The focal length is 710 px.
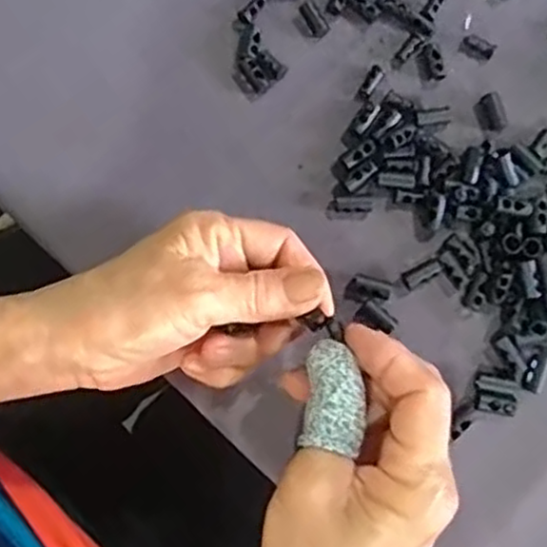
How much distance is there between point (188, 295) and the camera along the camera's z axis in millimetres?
271

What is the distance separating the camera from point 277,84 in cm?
35.2

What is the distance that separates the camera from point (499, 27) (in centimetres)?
36.0

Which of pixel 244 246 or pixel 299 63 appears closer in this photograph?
pixel 244 246

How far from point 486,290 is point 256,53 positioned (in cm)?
16.2

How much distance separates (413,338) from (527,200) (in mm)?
85

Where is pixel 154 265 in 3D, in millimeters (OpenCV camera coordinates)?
(-46, -3, 275)

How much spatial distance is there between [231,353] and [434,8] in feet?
0.673

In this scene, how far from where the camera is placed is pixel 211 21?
353 millimetres

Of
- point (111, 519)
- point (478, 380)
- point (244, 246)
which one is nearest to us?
point (244, 246)

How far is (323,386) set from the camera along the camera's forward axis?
0.281m

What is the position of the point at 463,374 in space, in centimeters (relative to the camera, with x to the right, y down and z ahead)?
(9.0, 4.7, 34.2)

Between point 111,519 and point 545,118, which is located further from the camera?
point 111,519

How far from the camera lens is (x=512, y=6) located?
36.2cm

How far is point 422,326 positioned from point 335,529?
11.9 centimetres

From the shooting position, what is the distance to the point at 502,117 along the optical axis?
349 mm

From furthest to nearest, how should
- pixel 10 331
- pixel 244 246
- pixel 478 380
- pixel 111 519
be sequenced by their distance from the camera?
1. pixel 111 519
2. pixel 478 380
3. pixel 244 246
4. pixel 10 331

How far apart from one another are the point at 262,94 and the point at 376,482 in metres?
0.193

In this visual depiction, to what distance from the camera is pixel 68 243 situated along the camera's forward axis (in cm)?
33.7

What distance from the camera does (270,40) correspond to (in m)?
0.353

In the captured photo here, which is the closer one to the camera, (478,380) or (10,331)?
(10,331)

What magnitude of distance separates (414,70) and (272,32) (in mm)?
75

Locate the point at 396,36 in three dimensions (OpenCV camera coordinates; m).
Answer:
(0.063, -0.122, 0.356)
